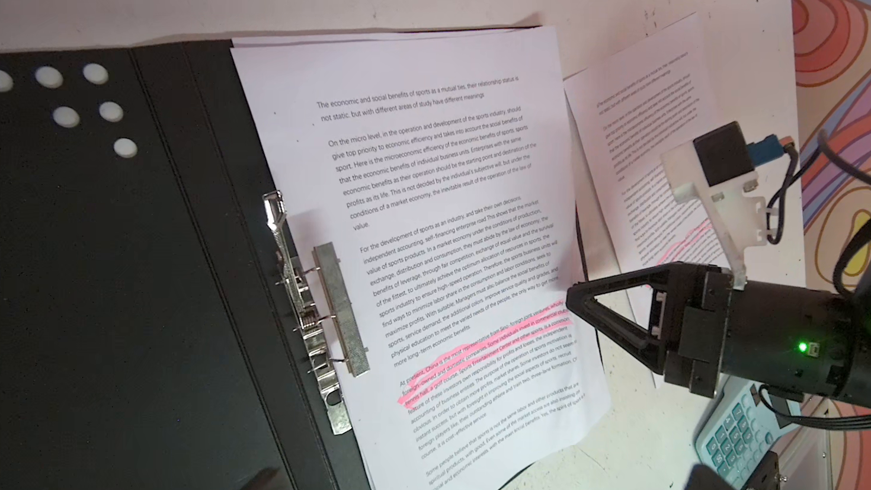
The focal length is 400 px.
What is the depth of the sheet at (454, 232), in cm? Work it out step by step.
Real span: about 30.1 cm
Edge pixels: (392, 40), (529, 463)
Span in pixels = sqrt((529 - 392)^2 + (463 - 40)^2) = 445 px
Distance = focal length * real span / span in pixels = 400 * 30.1 / 445 = 27.1 cm
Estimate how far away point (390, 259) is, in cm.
24.6
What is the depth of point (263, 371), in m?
0.214
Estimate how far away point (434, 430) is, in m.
0.271
